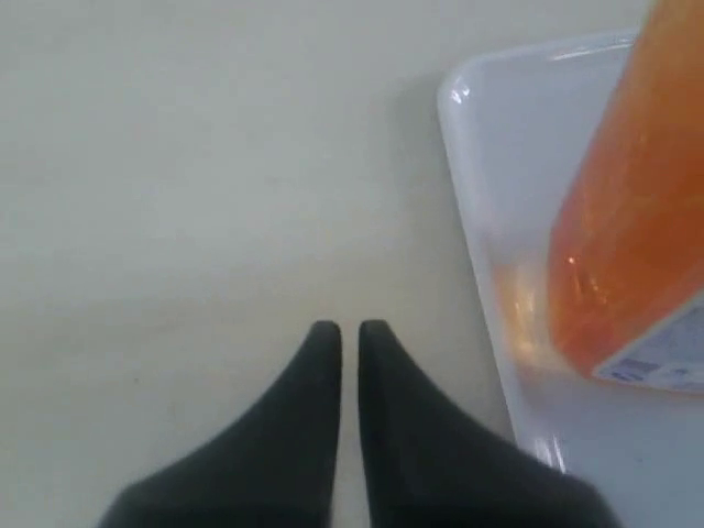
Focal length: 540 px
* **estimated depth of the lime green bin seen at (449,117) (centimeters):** can't see any lime green bin
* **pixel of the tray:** (485,220)
